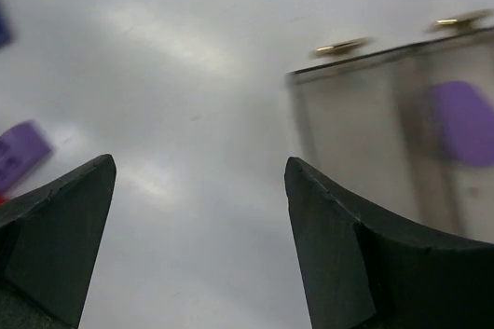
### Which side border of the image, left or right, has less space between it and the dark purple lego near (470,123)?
Right

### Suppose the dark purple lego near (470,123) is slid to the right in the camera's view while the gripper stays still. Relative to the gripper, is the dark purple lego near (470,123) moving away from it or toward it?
Away from it

